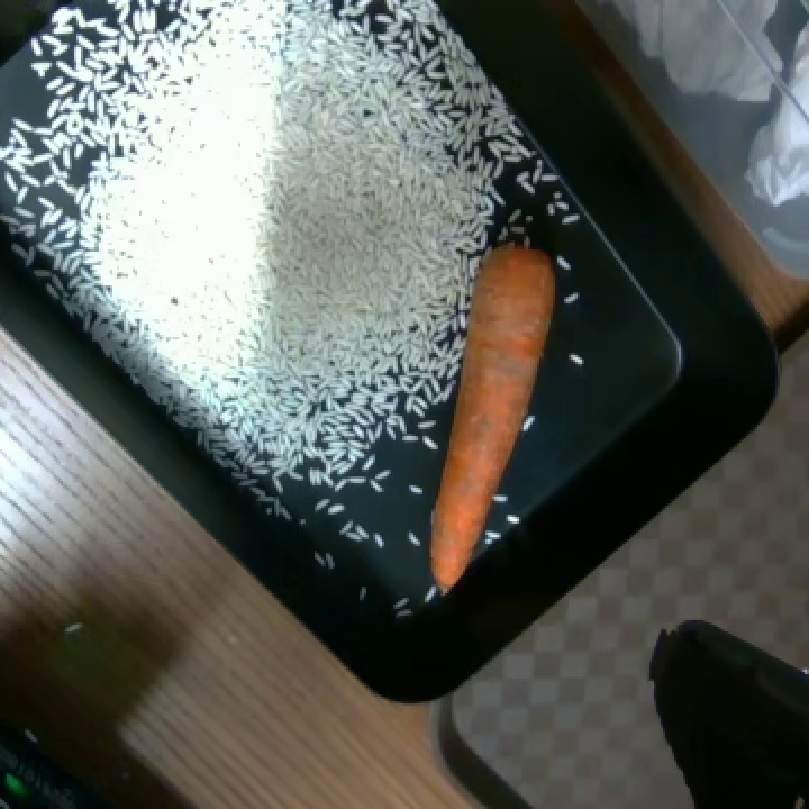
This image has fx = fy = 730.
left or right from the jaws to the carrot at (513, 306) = Right.
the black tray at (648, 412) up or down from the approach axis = Down.
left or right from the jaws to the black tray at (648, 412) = Right.
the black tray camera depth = 291 millimeters.
